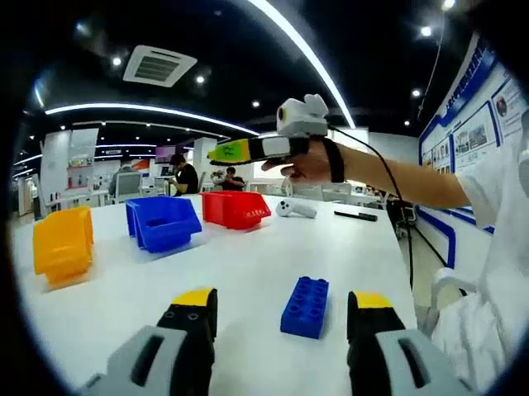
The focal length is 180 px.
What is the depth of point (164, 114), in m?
3.38
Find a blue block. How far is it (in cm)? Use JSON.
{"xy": [302, 318], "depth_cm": 11.3}
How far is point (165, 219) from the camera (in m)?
0.35
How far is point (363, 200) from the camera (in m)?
2.12
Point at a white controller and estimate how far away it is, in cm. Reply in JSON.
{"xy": [287, 206], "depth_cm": 56.0}
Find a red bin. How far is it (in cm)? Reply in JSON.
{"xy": [232, 209], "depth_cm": 38.2}
